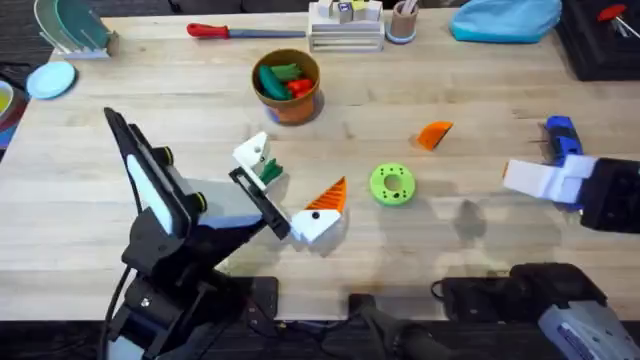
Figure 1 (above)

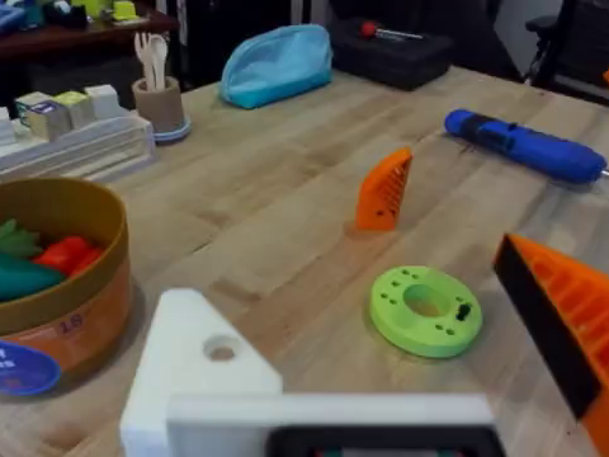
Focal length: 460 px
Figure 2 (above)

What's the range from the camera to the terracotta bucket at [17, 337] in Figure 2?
approximately 10.1in
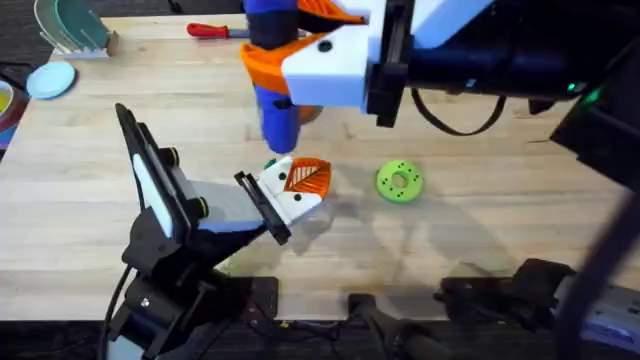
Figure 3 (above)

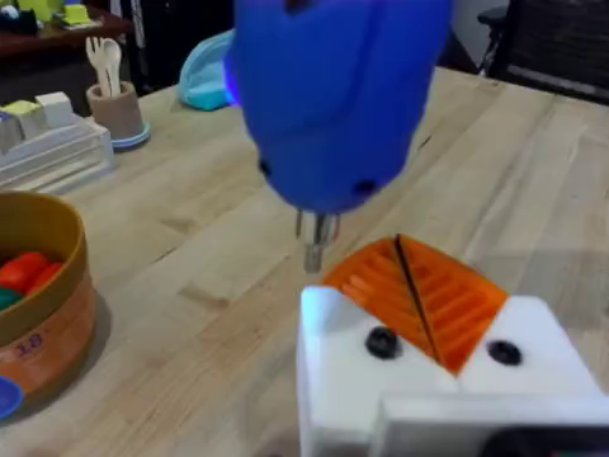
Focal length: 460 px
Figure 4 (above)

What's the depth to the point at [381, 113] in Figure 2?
approximately 28.8in
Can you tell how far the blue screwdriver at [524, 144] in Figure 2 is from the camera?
approximately 23.9in
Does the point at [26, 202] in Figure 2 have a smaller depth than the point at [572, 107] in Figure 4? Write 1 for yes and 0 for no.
1
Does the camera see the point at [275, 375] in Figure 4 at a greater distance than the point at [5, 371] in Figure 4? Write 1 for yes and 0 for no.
1
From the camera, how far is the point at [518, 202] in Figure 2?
approximately 21.7in
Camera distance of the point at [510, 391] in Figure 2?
approximately 13.5in
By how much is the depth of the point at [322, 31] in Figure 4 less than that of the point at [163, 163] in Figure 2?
19.0in
